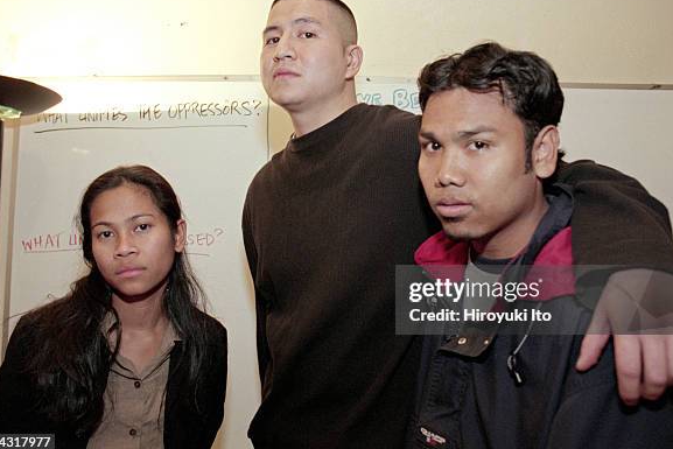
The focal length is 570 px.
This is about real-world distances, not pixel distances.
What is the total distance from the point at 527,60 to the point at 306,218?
1.80 feet

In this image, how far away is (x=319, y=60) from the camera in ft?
4.26

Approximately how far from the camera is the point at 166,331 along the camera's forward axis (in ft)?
4.60

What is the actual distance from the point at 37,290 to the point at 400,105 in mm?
1405

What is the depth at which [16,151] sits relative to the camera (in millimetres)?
1998

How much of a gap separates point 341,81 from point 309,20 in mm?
160

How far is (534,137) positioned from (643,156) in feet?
4.09

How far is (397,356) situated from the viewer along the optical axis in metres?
1.13

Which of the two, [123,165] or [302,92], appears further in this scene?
[123,165]

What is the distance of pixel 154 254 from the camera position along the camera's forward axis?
1325 mm

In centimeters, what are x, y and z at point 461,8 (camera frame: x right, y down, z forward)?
(44, -77, 203)

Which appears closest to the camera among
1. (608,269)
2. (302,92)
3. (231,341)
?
(608,269)

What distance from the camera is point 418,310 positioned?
1.07 meters

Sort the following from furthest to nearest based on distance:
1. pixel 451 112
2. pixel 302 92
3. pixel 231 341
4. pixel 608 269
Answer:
pixel 231 341
pixel 302 92
pixel 451 112
pixel 608 269

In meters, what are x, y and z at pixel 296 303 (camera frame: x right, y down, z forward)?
(-0.08, 0.17, 1.21)

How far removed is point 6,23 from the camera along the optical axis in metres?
2.09

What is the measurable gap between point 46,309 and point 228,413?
0.75m

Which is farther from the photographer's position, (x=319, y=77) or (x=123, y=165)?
(x=123, y=165)

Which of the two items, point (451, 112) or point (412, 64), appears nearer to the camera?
point (451, 112)

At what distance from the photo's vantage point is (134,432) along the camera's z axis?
125cm

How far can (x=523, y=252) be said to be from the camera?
90 centimetres

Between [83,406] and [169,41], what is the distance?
1.35 meters

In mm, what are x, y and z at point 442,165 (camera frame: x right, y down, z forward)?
(171, -96, 915)
